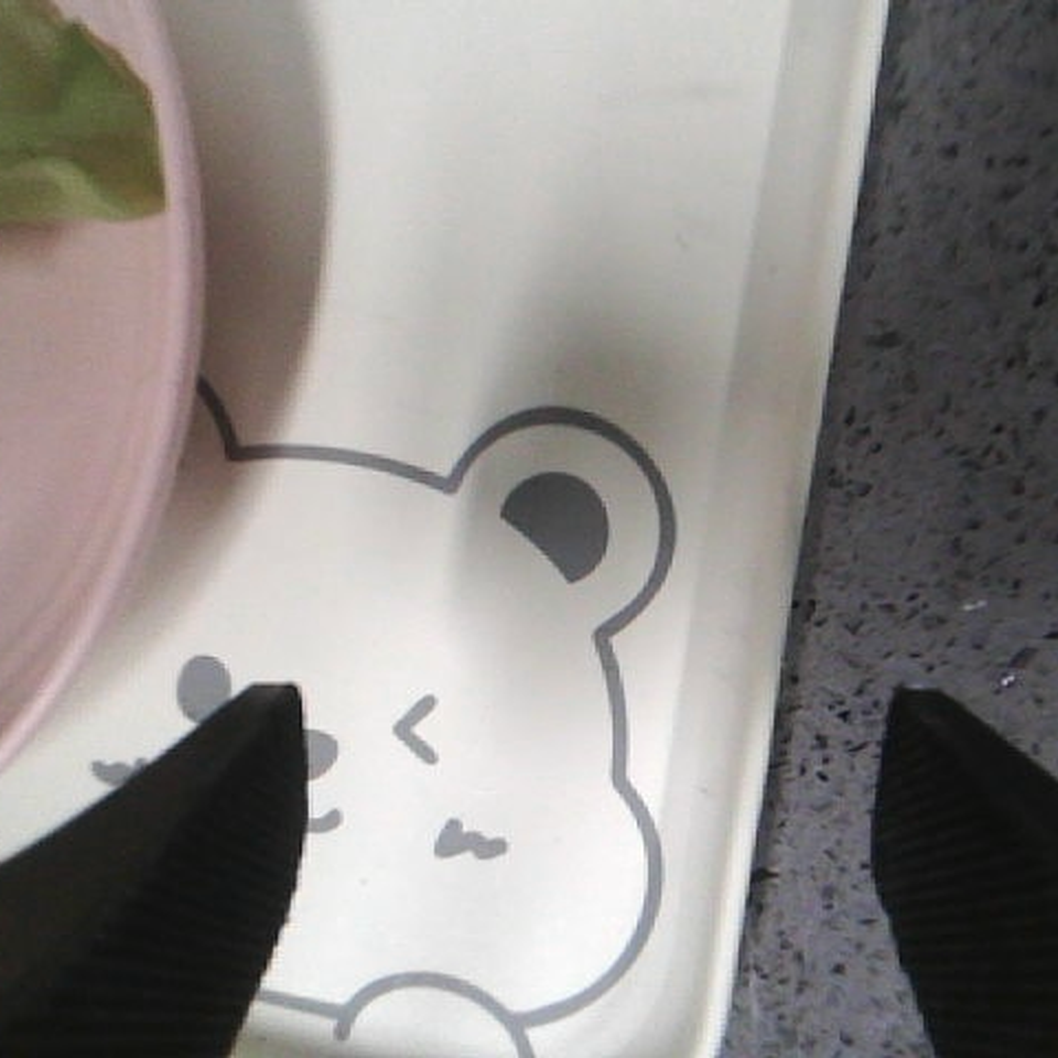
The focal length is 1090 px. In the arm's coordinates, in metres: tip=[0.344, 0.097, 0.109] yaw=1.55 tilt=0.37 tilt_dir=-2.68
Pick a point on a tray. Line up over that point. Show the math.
Tray: at (530, 241)
Spot straight below the gripper: (650, 682)
Error right in the picture ≈ -0.020 m
Error up in the picture ≈ 0.066 m
Picture right, in the arm's axes = (cos(yaw), sin(yaw)) = (cos(1.55), sin(1.55)) = (0.021, 1.000)
Picture up, in the arm's axes = (-sin(yaw), cos(yaw)) = (-1.000, 0.021)
Move = error right × picture right + error up × picture up = -0.020 × (0.021, 1.000) + 0.066 × (-1.000, 0.021) = (-0.066, -0.019) m
New position = tip + move = (0.344, 0.097) + (-0.066, -0.019) = (0.278, 0.078) m
Distance to move = √((-0.066)² + (-0.019)²) = 0.069 m
Lined up already (within 0.02 m)? 0.069 ≥ 0.02, so no
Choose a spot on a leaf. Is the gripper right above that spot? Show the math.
Leaf: at (25, 122)
Spot straight below the gripper: (650, 682)
Error right in the picture ≈ -0.090 m
Error up in the picture ≈ 0.079 m
Picture right, in the arm's axes = (cos(yaw), sin(yaw)) = (cos(1.55), sin(1.55)) = (0.021, 1.000)
Picture up, in the arm's axes = (-sin(yaw), cos(yaw)) = (-1.000, 0.021)
Move = error right × picture right + error up × picture up = -0.090 × (0.021, 1.000) + 0.079 × (-1.000, 0.021) = (-0.081, -0.088) m
New position = tip + move = (0.344, 0.097) + (-0.081, -0.088) = (0.263, 0.009) m
Distance to move = √((-0.081)² + (-0.088)²) = 0.120 m
Lined up (within 0.02 m)? 0.120 ≥ 0.02, so no
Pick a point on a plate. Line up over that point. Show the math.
Plate: at (45, 340)
Spot straight below the gripper: (650, 682)
Error right in the picture ≈ -0.095 m
Error up in the picture ≈ 0.050 m
Picture right, in the arm's axes = (cos(yaw), sin(yaw)) = (cos(1.55), sin(1.55)) = (0.021, 1.000)
Picture up, in the arm's axes = (-sin(yaw), cos(yaw)) = (-1.000, 0.021)
Move = error right × picture right + error up × picture up = -0.095 × (0.021, 1.000) + 0.050 × (-1.000, 0.021) = (-0.052, -0.094) m
New position = tip + move = (0.344, 0.097) + (-0.052, -0.094) = (0.292, 0.003) m
Distance to move = √((-0.052)² + (-0.094)²) = 0.107 m
Lined up already (within 0.02 m)? 0.107 ≥ 0.02, so no
